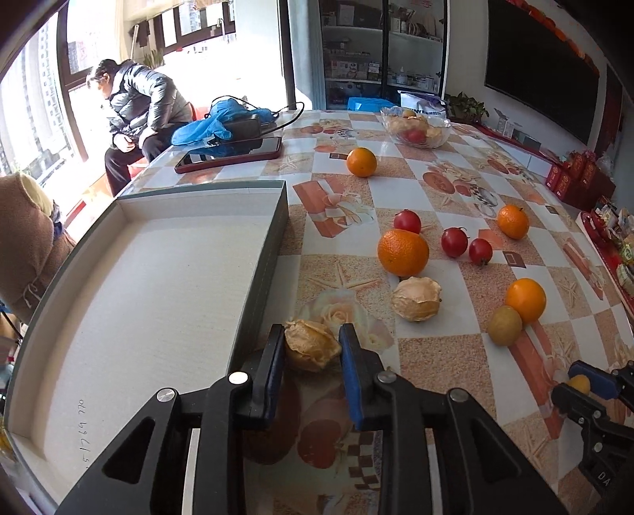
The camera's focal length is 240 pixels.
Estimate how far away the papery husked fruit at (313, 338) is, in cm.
11.8
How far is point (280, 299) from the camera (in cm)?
15.6
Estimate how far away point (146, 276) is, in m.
0.169
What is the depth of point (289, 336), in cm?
11.2
